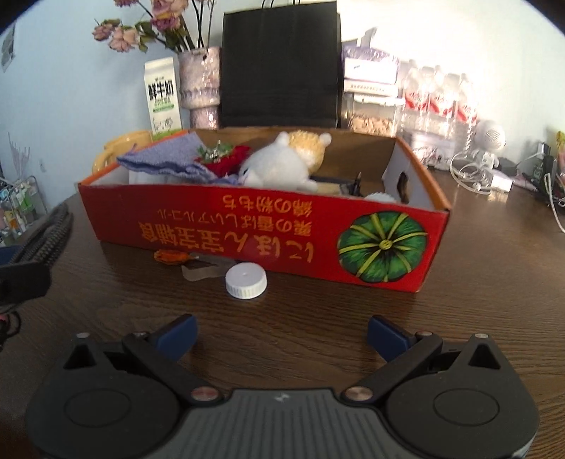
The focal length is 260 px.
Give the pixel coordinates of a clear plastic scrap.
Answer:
(204, 271)

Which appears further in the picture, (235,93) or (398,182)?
(235,93)

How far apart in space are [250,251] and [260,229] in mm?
23

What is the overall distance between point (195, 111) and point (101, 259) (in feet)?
1.514

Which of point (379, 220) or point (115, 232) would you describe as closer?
point (379, 220)

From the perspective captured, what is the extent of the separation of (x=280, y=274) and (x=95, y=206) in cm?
19.5

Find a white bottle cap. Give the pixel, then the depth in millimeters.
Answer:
[245,282], 181 millimeters

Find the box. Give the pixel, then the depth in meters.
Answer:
[212,226], 0.187 meters

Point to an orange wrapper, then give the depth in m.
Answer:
[169, 255], 0.206 m

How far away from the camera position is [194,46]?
43.7 cm

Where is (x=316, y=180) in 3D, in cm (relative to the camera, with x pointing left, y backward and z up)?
(-3.7, -28.3, 8.3)

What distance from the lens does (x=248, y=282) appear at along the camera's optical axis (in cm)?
18.0

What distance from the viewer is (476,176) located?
15.35 inches

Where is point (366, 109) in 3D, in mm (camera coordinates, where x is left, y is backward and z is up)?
(-159, -430, 278)

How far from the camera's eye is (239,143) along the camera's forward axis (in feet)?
1.214

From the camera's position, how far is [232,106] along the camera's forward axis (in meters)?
0.506

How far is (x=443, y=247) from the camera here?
0.754 feet

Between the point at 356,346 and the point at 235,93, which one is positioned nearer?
the point at 356,346

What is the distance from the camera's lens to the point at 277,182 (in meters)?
0.193

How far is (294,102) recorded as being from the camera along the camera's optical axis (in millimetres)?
466

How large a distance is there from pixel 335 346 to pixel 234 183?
13.6 cm
